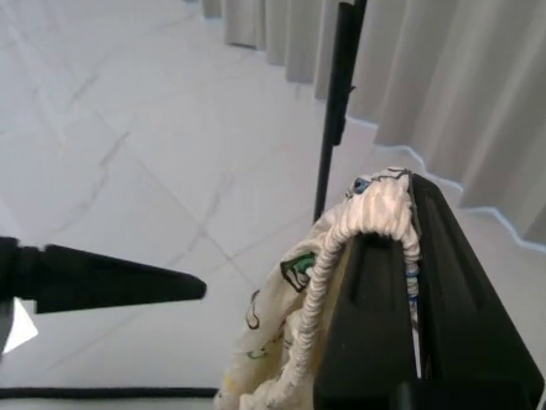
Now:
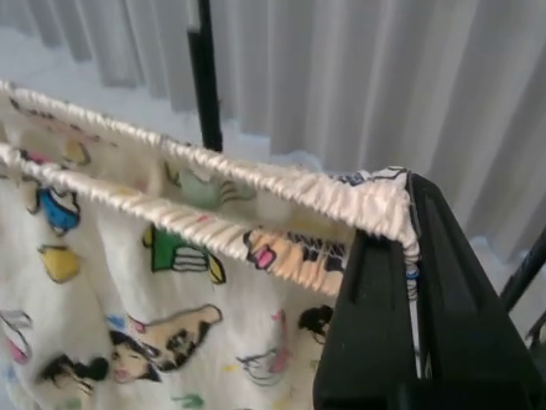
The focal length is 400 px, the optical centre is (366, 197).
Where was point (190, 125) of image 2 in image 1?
[301, 96]
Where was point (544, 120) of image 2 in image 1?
out of view
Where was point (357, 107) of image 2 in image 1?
[482, 111]
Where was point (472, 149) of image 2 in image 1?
out of view
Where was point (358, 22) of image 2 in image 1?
[510, 18]
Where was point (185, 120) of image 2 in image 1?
[296, 90]
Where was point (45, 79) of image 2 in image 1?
[177, 31]
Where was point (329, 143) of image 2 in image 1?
[441, 143]
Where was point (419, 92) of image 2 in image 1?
out of view
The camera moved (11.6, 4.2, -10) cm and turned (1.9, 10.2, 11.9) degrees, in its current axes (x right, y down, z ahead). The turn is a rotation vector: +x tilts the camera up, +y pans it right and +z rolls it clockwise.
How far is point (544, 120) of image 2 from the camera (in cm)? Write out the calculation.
In image 1: out of view, so can't triangulate
Depth by eye: about 112.2 cm
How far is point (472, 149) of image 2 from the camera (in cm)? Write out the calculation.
In image 1: out of view, so can't triangulate
Depth by eye: about 130.4 cm
